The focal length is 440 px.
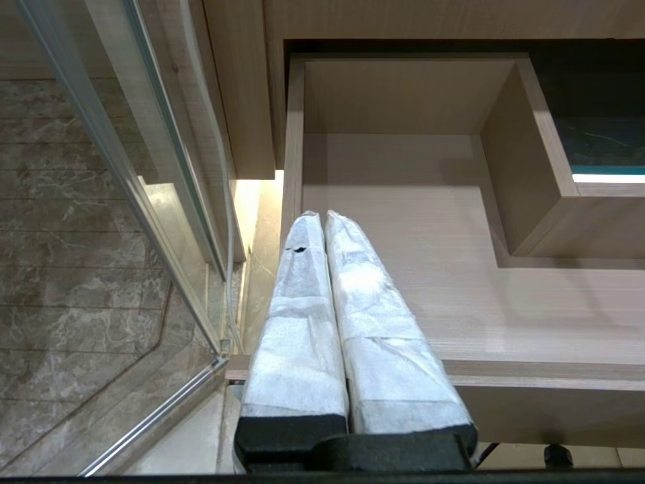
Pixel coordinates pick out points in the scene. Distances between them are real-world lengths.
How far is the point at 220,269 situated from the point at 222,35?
346 mm

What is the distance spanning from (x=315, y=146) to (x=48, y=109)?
69.2 centimetres

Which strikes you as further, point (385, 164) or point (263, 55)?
point (385, 164)

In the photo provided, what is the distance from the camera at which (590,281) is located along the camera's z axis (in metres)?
0.513

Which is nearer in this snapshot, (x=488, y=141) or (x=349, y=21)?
(x=349, y=21)

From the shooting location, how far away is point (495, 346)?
0.466 metres

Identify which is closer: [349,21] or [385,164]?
[349,21]

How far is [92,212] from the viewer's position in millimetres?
767

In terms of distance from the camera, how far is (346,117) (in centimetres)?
57.2

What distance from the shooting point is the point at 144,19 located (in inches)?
13.42

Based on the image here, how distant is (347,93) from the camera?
539mm

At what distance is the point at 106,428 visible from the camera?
0.575 m

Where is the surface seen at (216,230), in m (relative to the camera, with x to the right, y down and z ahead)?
(-0.151, -0.016, 0.606)

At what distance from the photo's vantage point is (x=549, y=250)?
0.509 metres

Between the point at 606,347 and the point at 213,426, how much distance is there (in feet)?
1.609

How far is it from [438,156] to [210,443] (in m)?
0.497

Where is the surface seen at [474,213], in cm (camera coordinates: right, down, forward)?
(18.3, -3.4, 54.8)

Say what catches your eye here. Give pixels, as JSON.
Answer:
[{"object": "glass door", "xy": [136, 169]}]
